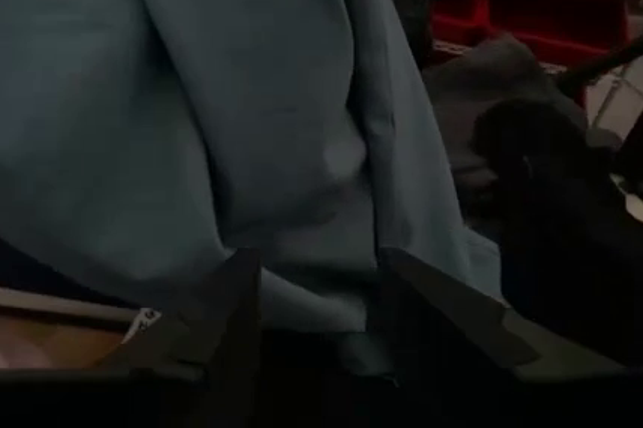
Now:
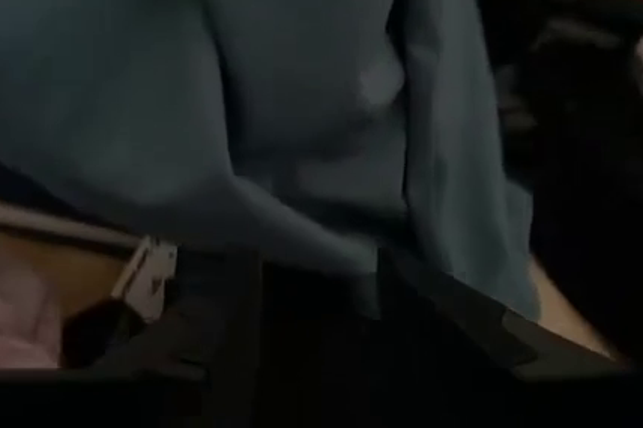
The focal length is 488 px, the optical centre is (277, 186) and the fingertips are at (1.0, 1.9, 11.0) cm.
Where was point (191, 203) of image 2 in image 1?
[184, 273]
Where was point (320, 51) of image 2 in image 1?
[290, 136]
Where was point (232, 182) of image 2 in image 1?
[221, 253]
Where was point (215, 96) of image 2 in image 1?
[204, 180]
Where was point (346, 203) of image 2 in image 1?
[326, 266]
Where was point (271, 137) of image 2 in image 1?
[251, 210]
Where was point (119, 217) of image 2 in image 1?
[119, 290]
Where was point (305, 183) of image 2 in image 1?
[287, 251]
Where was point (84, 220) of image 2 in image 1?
[85, 299]
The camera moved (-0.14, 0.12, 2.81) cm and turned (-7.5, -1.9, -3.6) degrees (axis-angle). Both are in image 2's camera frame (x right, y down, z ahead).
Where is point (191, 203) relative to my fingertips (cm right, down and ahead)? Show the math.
Match in image 1: (184, 273)
Lens distortion: small
Corrected for the turn = (184, 273) rotated by (7.5, 1.9, 3.6) degrees = (199, 203)
Disparity in x = 199 - 191 = 8 px, too small to triangulate
Depth by eye ≈ 18.8 cm
Right of the camera = (x - centre x) × depth / focal length = (191 - 277) × 18.8 / 488 = -3.3 cm
Down from the camera = (y - centre y) × depth / focal length = (203 - 186) × 18.8 / 488 = 0.7 cm
From the fingertips = (right, down, depth) - fingertips = (-3.3, 0.7, 18.8) - (1.0, 1.9, 11.0) = (-4.3, -1.2, 7.8) cm
Is that point where the fingertips would close? no
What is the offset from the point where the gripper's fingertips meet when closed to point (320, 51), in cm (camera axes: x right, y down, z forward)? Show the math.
Match in image 1: (290, 136)
Lens distortion: small
Corrected for the turn = (290, 136) rotated by (7.5, 1.9, 3.6) degrees = (312, 72)
Disparity in y = 72 - 51 = 21 px
Pixels from centre = 72 - 186 = -114 px
Depth = (focal length × move down - pixels from centre × move ahead) / disparity = (488 × 0.12 - (-114) × 2.81) / 21 = (58.56 - (-320.34)) / 21 = 378.9 / 21 = 18.0 cm
Right of the camera = (x - centre x) × depth / focal length = (320 - 277) × 18.0 / 488 = 1.6 cm
Down from the camera = (y - centre y) × depth / focal length = (51 - 186) × 18.0 / 488 = -5.0 cm
From the fingertips = (right, down, depth) - fingertips = (1.6, -5.0, 18.0) - (1.0, 1.9, 11.0) = (0.6, -6.9, 7.0) cm
Is that point where the fingertips would close? no
